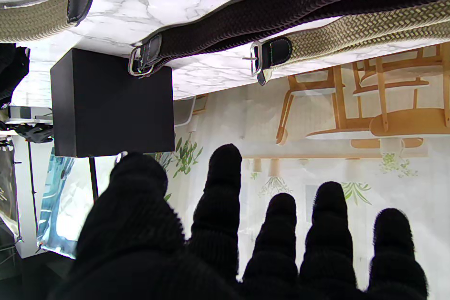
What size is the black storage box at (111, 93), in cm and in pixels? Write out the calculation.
Physical size: about 14.2 cm
Edge pixels: (109, 55), (115, 154)
Apparent size = sqrt((115 - 109)^2 + (154 - 55)^2) = 99 px
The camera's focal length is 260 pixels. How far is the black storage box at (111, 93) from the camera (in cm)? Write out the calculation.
Distance from the camera = focal length * physical size / apparent size = 260 * 14.2 / 99 = 37.3 cm
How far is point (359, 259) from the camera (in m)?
0.589
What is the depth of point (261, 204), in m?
0.720
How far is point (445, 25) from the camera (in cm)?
25.6
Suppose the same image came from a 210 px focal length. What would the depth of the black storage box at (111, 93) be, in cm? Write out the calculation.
Distance from the camera = focal length * physical size / apparent size = 210 * 14.2 / 99 = 30.1 cm
